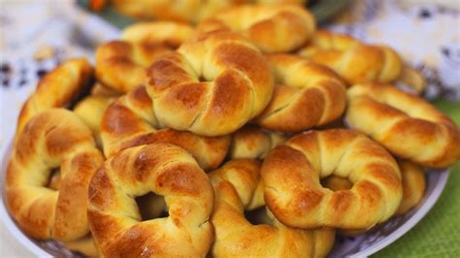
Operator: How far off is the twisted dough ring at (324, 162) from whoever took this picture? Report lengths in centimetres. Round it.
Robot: Along the camera's viewing axis, the twisted dough ring at (324, 162) is 51 cm out.
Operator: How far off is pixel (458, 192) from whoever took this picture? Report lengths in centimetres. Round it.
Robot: Along the camera's viewing axis, pixel (458, 192) is 57 cm out.
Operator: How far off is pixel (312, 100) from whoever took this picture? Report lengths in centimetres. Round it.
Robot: Along the camera's viewing axis, pixel (312, 100) is 52 cm out.
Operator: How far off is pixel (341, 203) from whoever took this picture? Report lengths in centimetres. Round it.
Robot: Along the camera's viewing axis, pixel (341, 203) is 47 cm out.
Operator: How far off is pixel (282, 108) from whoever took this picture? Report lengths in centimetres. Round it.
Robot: Along the camera's viewing axis, pixel (282, 108) is 51 cm out.
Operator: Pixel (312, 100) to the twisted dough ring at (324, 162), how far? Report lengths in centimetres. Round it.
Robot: The vector from pixel (312, 100) to the twisted dough ring at (324, 162) has a length of 4 cm.
